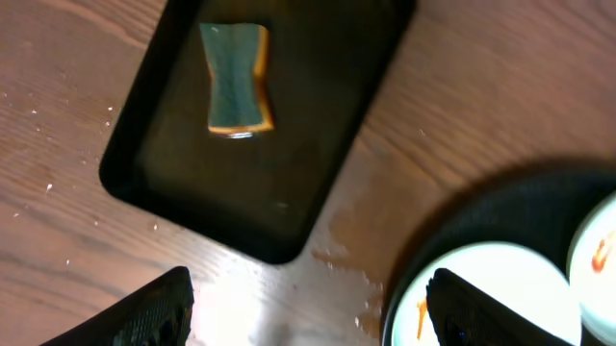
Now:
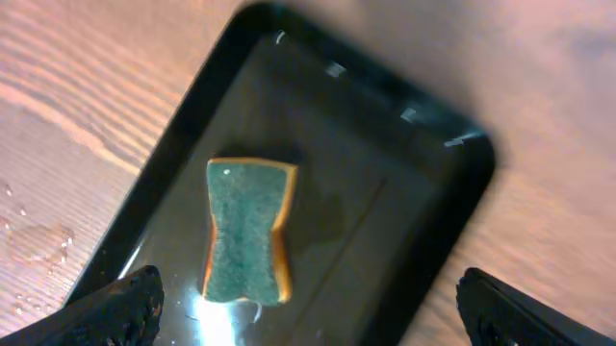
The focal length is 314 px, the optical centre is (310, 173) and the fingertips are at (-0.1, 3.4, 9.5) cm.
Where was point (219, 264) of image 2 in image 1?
[218, 99]
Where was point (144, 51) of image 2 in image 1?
out of view
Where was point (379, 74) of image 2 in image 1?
out of view
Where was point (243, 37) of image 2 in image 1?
out of view
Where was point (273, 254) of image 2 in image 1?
[256, 91]
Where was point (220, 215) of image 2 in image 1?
[215, 63]
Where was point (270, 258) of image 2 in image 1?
[254, 93]
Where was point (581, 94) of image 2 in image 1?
out of view
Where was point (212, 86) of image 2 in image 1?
out of view
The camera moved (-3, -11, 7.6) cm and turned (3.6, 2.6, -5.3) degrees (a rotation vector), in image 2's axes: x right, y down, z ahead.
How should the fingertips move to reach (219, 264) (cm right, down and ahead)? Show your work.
Match in image 1: (218, 99)
Lens distortion: small
Without the rotation = (218, 99) rotated by (-3.6, -2.6, 5.3) degrees = (210, 110)
Disparity in y = 110 - 264 = -154 px
Pixels from centre = 110 - 173 = -63 px
Depth = (focal length · move down - pixels from centre · move ahead) / disparity = (314 · (-11) - (-63) · 7.6) / (-154) = (-3454 - (-478.8)) / (-154) = -2975.2 / (-154) = 19.3 cm
Right of the camera = (x - centre x) · depth / focal length = (219 - 310) · 19.3 / 314 = -5.6 cm
Down from the camera = (y - centre y) · depth / focal length = (264 - 173) · 19.3 / 314 = 5.6 cm
From the fingertips = (right, down, depth) - fingertips = (-5.6, 5.6, 19.3) - (-0.1, 3.4, 9.5) = (-5.5, 2.2, 9.8) cm
If I closed now, would that point be between the fingertips? no
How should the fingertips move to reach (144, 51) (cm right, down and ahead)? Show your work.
Match in image 1: out of view, so can't triangulate
Depth by eye ≈ 21.6 cm
Right of the camera = (x - centre x) · depth / focal length = (144 - 310) · 21.6 / 314 = -11.4 cm
Down from the camera = (y - centre y) · depth / focal length = (51 - 173) · 21.6 / 314 = -8.4 cm
From the fingertips = (right, down, depth) - fingertips = (-11.4, -8.4, 21.6) - (-0.1, 3.4, 9.5) = (-11.3, -11.8, 12.1) cm
If I closed now, would that point be between the fingertips? no
